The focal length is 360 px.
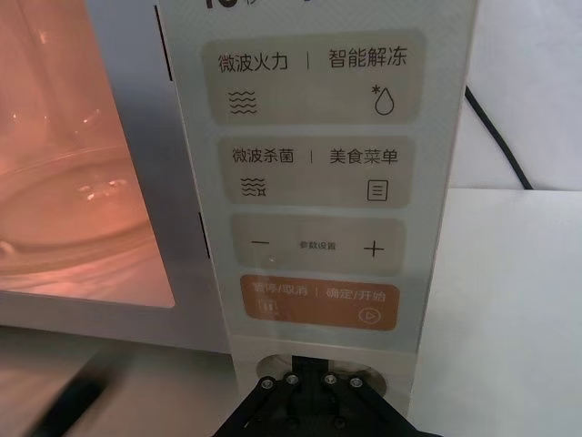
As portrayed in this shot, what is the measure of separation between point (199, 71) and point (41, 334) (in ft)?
0.775

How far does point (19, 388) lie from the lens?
209 mm

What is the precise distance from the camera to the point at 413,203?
0.354ft

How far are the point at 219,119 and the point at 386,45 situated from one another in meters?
0.050

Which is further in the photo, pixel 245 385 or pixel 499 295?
pixel 499 295

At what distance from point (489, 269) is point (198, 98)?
263 mm

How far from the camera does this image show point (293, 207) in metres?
0.113

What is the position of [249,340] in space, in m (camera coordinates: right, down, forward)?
(-0.016, 0.049, 0.146)

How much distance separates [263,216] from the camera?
0.375 ft

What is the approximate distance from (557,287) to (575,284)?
0.52 inches

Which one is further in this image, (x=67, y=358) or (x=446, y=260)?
(x=446, y=260)

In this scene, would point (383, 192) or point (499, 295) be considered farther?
point (499, 295)

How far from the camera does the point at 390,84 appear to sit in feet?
0.300

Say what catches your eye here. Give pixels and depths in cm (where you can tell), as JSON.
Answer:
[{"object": "black cable", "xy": [496, 137]}, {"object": "orange key", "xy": [318, 303], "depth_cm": 13.2}, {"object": "button", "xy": [271, 364], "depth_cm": 14.9}]

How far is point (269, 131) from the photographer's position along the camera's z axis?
10.6 centimetres

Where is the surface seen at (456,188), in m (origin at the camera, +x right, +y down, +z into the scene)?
(0.186, -0.035, 0.397)

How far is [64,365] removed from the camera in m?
0.220

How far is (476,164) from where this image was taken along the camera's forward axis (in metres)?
0.381
